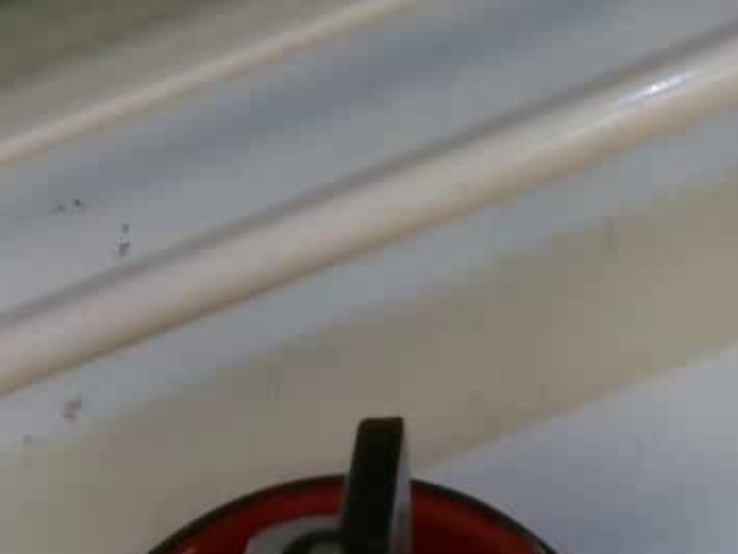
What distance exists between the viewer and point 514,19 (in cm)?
46.6

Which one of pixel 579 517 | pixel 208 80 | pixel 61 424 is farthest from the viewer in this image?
pixel 61 424

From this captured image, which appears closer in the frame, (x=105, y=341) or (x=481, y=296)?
(x=105, y=341)

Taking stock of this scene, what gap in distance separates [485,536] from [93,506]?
140 millimetres

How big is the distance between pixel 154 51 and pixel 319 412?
14.9cm

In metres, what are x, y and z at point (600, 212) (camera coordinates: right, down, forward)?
(0.077, -0.021, 0.417)

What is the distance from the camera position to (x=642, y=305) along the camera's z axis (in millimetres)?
396

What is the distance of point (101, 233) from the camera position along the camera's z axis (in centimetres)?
46.6

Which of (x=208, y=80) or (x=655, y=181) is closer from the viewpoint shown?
(x=208, y=80)

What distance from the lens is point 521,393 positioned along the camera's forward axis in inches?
15.46

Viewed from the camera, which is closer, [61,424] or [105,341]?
[105,341]

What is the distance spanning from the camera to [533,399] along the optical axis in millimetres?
390

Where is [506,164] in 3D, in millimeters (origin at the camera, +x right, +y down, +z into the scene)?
(31, -26, 289)

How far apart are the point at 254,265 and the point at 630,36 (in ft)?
0.708

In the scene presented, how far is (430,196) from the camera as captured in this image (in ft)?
0.948

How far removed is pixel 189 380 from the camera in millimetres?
426

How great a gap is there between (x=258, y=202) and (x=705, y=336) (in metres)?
0.165

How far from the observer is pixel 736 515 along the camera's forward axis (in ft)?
1.171

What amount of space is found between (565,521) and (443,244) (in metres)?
0.105

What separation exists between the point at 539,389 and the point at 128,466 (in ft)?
0.441

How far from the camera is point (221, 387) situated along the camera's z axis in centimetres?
42.2

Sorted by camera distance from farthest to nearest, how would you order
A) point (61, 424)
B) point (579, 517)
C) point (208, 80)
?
point (61, 424)
point (579, 517)
point (208, 80)

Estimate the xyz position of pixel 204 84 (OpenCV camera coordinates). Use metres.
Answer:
(-0.038, -0.044, 0.292)
